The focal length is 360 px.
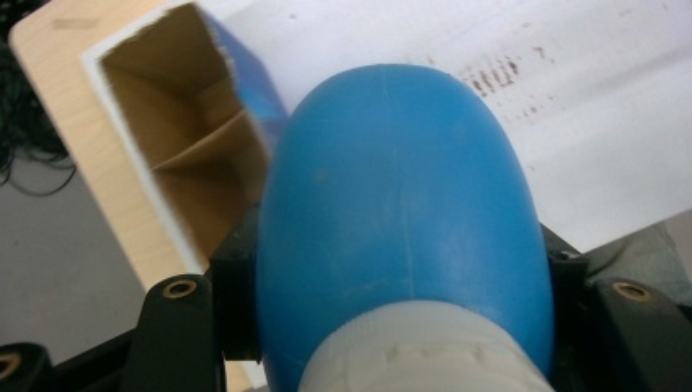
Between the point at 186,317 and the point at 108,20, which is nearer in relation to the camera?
the point at 186,317

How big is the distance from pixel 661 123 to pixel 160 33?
53.4 centimetres

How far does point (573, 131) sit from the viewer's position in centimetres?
41.1

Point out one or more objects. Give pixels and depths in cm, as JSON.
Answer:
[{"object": "divider", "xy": [206, 142], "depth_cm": 28.7}, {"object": "blue bottle", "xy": [403, 221], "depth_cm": 6.6}]

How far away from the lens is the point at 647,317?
0.201 ft

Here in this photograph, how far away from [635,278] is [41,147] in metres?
1.642

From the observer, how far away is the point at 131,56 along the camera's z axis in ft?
1.032

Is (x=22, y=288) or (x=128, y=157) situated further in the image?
(x=22, y=288)

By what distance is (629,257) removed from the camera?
0.514m

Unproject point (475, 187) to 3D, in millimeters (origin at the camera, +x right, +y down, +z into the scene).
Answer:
(26, -2, 70)

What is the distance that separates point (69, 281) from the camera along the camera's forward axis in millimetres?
1255

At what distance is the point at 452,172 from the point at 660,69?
1.588ft

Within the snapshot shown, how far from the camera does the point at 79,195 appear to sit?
3.973ft

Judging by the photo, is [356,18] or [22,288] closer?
[356,18]

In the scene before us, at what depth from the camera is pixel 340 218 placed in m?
0.068

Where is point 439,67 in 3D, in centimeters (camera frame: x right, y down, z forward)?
(11.0, -15.1, 41.6)

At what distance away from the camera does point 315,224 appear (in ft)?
0.228

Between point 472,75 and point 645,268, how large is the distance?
391mm
